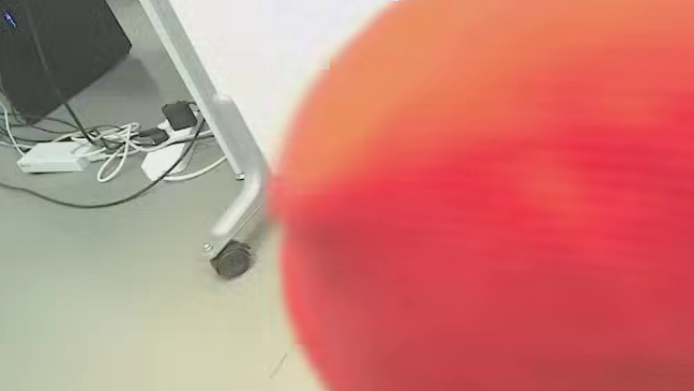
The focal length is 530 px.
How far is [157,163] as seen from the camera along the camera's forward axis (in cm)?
134.0

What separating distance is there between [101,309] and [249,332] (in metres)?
0.319

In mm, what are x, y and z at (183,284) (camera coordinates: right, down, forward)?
(-278, 156, 970)

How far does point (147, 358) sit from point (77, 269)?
1.135ft

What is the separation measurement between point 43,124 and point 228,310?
121.6 cm

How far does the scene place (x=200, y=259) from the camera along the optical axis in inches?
39.85

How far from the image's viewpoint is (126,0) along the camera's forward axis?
264.8cm

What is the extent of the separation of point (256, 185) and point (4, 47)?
1.116 m

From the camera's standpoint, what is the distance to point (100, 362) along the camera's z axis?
2.901 feet

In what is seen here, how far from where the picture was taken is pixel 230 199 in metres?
1.142

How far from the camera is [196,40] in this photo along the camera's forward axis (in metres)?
0.876

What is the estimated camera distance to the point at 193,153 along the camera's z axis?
1.348m

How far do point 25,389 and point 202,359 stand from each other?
302 mm

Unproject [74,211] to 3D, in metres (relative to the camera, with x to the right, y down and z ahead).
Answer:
(-0.598, 0.041, 1.306)

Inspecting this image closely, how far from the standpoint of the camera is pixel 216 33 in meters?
0.848

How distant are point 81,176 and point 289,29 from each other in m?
0.882

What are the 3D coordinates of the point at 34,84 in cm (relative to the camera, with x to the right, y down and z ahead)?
(-90.9, -32.3, 177.8)

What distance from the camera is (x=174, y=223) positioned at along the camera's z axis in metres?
1.135
